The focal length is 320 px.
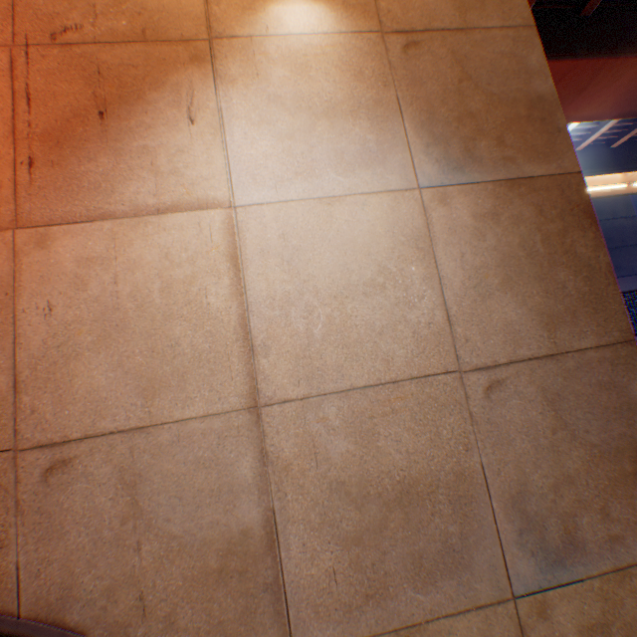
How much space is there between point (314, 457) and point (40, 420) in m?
1.78

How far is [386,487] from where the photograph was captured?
2178mm

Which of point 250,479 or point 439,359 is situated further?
point 439,359

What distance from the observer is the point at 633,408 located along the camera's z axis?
2451mm

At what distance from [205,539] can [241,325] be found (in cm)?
138

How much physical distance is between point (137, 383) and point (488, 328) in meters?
2.56

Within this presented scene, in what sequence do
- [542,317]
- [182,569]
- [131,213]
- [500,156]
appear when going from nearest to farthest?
[182,569]
[131,213]
[542,317]
[500,156]

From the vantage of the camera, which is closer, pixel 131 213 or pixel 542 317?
pixel 131 213

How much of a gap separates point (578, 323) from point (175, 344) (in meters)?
3.08

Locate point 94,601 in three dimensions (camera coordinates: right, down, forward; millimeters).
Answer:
(-1345, 1697, 1908)

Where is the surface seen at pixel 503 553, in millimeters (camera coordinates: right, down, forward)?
(1262, 1609, 2178)

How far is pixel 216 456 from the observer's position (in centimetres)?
211

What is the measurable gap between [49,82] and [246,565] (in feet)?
12.4

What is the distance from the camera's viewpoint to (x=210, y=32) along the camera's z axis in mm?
2664

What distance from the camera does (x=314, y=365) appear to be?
2.27 meters

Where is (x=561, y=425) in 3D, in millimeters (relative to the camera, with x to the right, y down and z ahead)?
(1813, 797, 2373)

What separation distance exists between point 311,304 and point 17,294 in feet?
6.56

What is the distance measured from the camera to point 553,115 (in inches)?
112

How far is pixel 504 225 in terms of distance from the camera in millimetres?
2617

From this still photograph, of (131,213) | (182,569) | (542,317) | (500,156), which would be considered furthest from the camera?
(500,156)

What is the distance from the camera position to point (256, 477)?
83.1 inches

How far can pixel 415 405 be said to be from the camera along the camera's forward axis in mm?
2293
